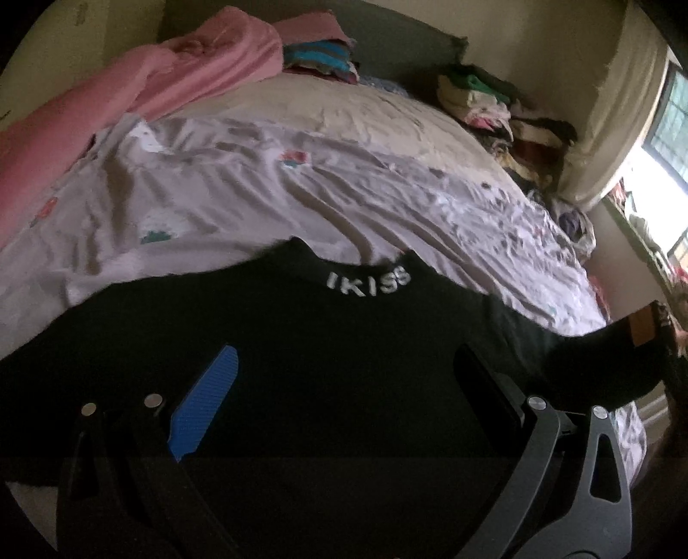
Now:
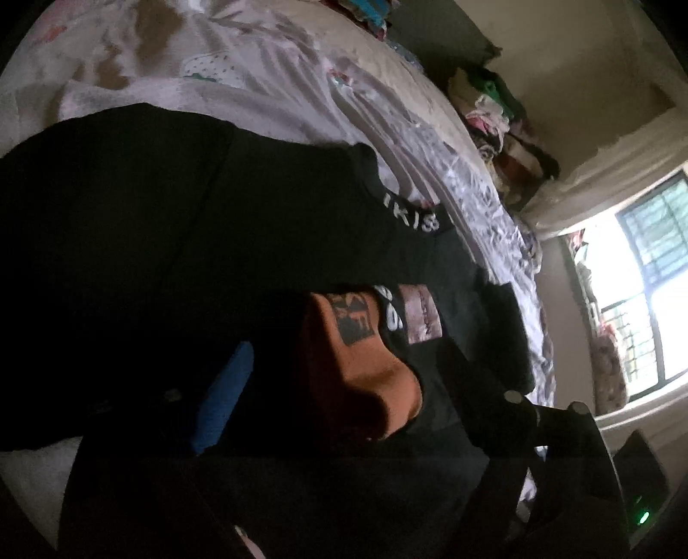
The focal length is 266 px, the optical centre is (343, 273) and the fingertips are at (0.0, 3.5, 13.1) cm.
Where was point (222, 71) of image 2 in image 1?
[170, 218]
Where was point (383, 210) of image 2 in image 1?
[332, 292]
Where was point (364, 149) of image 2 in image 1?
[293, 243]
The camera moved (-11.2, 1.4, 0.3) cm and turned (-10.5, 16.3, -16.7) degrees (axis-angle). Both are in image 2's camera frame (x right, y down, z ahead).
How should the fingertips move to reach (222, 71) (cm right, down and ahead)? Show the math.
In image 1: (170, 218)
Lens distortion: too large to triangulate
Depth by eye ≈ 15.6 cm
Right of the camera ≈ -10.1 cm
Down from the camera ≈ -17.0 cm
Offset = (right, down, depth) − fingertips = (-10.1, -17.0, 15.6) − (0.0, 3.5, 13.1) = (-10.1, -20.5, 2.5) cm
Between the fingers? no
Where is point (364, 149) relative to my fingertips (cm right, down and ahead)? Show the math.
In image 1: (293, 243)
Lens distortion: small
With the camera's turn undone = (293, 243) rotated by (10.5, -16.3, 16.7) degrees = (225, 159)
Disparity in x = 225 − 364 = -139 px
Pixels from centre = 225 − 343 = -118 px
Depth = (focal length × move right − pixels from centre × move ahead) / disparity = (266 × (-11.2) − (-118) × 0.3) / (-139) = (-2979.2 − (-35.4)) / (-139) = -2943.8 / (-139) = 21.2 cm
Right of the camera ≈ 1.8 cm
Down from the camera ≈ -10.8 cm
Offset = (right, down, depth) − fingertips = (1.8, -10.8, 21.2) − (0.0, 3.5, 13.1) = (1.8, -14.3, 8.1) cm
Between the fingers? no
